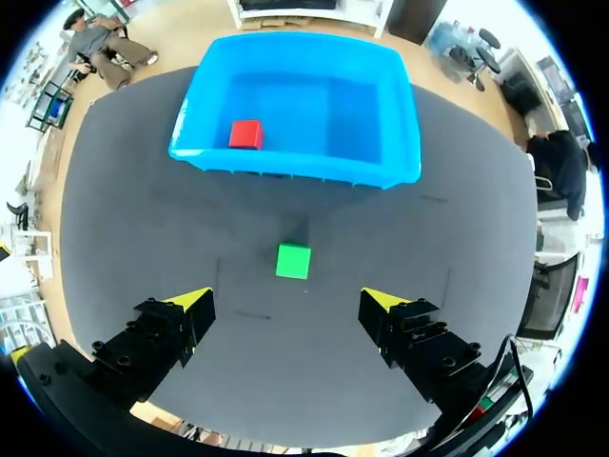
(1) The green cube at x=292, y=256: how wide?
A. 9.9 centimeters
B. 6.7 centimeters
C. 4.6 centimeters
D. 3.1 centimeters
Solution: D
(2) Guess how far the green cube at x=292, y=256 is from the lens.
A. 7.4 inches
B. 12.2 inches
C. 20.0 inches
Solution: A
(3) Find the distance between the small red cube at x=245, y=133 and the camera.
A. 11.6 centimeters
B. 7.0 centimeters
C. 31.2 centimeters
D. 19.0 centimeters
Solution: D
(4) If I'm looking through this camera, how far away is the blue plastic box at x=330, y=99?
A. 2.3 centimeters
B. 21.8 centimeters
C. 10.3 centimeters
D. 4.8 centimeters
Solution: B
